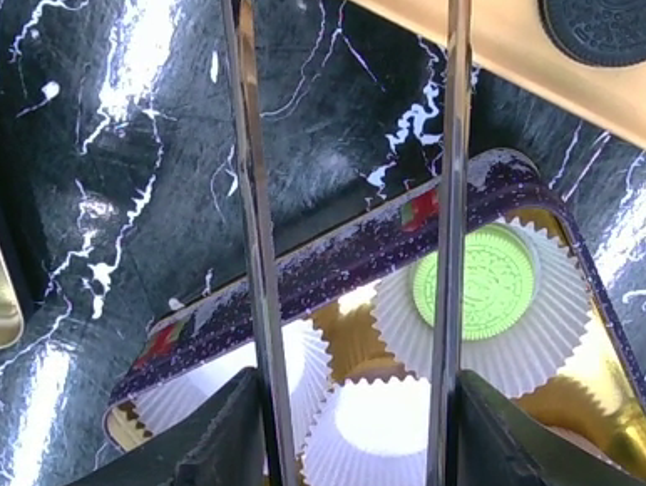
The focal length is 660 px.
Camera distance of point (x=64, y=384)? Approximately 290 millimeters.
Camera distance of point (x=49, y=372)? Approximately 289 millimeters.
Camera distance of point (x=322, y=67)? Approximately 226 millimeters.
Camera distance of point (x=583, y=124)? Approximately 224 millimeters.
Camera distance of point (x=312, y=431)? Approximately 241 millimeters.
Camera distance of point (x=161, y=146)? Approximately 243 millimeters.
